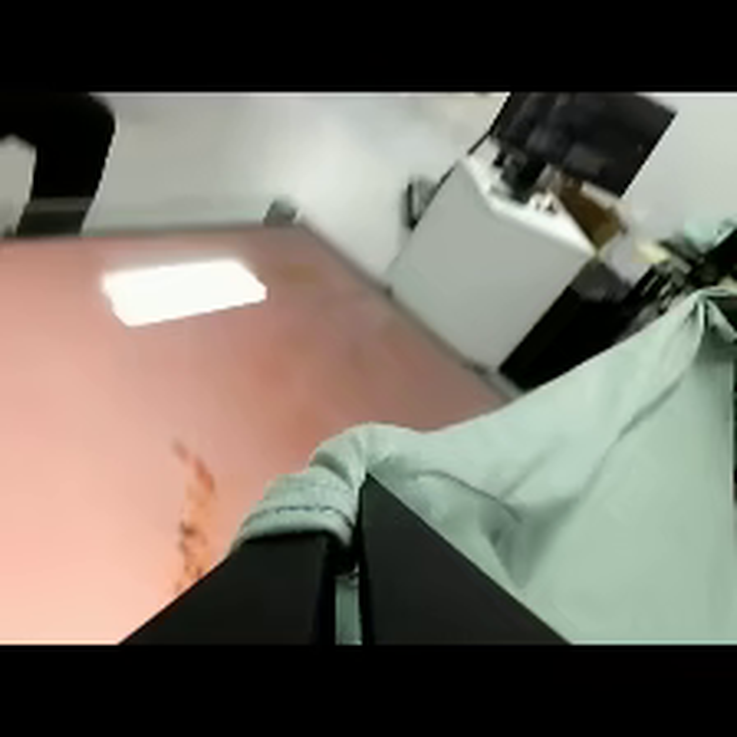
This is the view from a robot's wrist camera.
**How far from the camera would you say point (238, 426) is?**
0.905 m

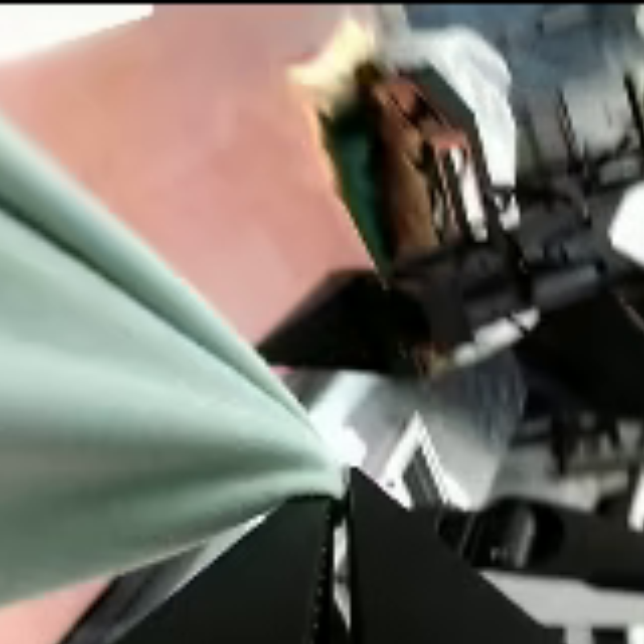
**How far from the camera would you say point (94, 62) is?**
0.630 m

